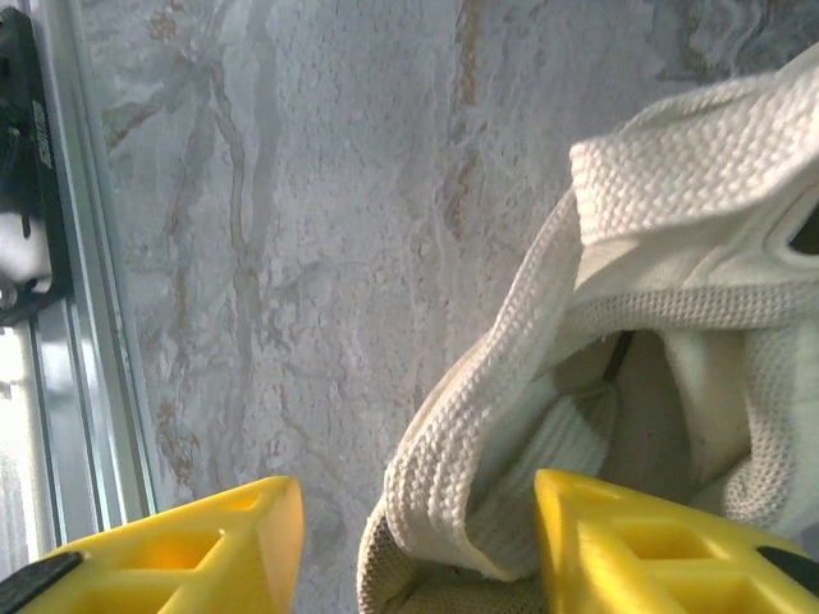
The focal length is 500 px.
Q1. How far must I translate sideways so my jaws align with the sneaker? Use inches.
A1. Something like 1.8 inches right.

Q2. How far is it, along the gripper's heading, from the fingertips to the sneaker? Use inches.
A2. 0.4 inches forward.

Q3. Check the wrist cam and decide if the hand goes up or down to aim at the sneaker.
A3. I'd say up.

